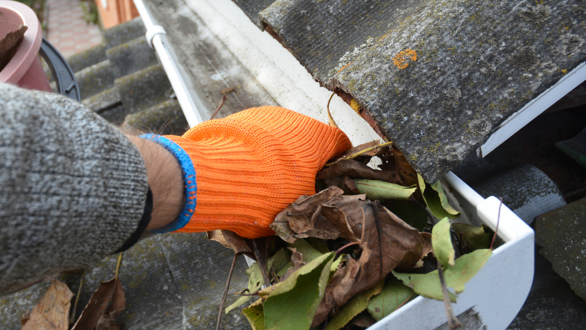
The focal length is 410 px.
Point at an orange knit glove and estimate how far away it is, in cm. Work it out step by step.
Pixel: (248, 168)
Edge pixels: (162, 230), (340, 131)
Size in the image = √((340 − 162)² + (230 − 131)²) = 204 px
Real size ≈ 18.5 cm
Distance = focal length × real size ÷ size in the image = 410 × 18.5 ÷ 204 = 37.2 cm
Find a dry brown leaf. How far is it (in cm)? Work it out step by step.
Pixel: (376, 255)
Edge pixels: (314, 326), (403, 221)
Size in the image = √((403 − 314)² + (326 − 221)²) = 138 px
Real size ≈ 10.7 cm
Distance = focal length × real size ÷ size in the image = 410 × 10.7 ÷ 138 = 31.8 cm
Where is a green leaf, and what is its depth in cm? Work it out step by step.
Pixel: (449, 274)
Edge pixels: (412, 287), (491, 254)
Size in the image = √((491 − 412)² + (287 − 254)²) = 86 px
Real size ≈ 6.3 cm
Distance = focal length × real size ÷ size in the image = 410 × 6.3 ÷ 86 = 30.0 cm
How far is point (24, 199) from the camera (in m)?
0.23
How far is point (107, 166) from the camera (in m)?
0.26
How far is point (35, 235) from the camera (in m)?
0.24
